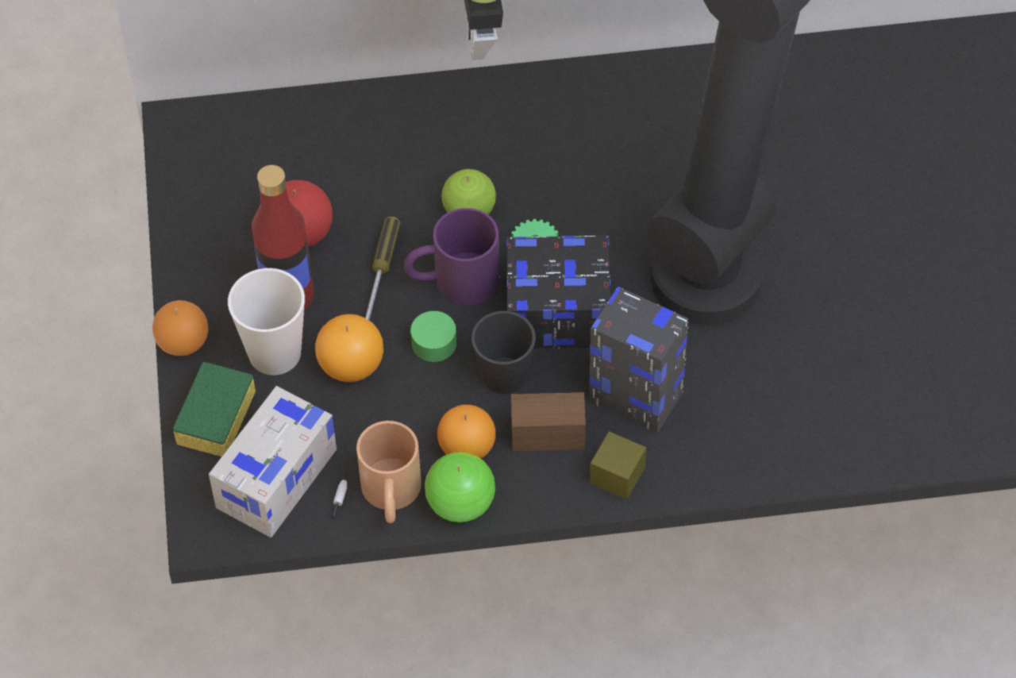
- Report the depth value at the mug located at <462, 256>. Roughly is fine.
- The depth is 3.2 m.
- How far does the camera sit from the plug located at <339, 496>? Roughly is fine.
- Somewhere near 3.0 m.
- What depth would a depth sensor at the camera report for point <222, 282>? Roughly is fine.
- It's 3.2 m away.
- How much distance separates the camera from the cup located at <503, 350>? Roughly is fine.
- Depth: 3.1 m.
- How far back from the lens is point <675, 284>? Roughly is fine.
- Close to 3.1 m.
- How far apart, point to point, are the cup located at <503, 350> and point <222, 282>? Roughly is fine.
- Around 0.3 m.
